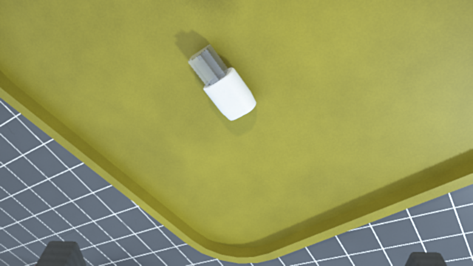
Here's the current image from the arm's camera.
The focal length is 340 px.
Counting only the direction the gripper points, the plug @ x=222, y=83 is ahead of the jaw tips by 81 millimeters.
With the gripper as reference, the plug @ x=222, y=83 sits to the left.
Of the tray @ x=310, y=133 and the point at x=233, y=193, the one closer to the gripper's fingertips is the tray @ x=310, y=133.
The side offset from the fingertips to the point at x=35, y=24 works out to 107 millimeters left.
Centering the tool tip on the point at x=211, y=63 calls for a sideways translation of 16 millimeters left.
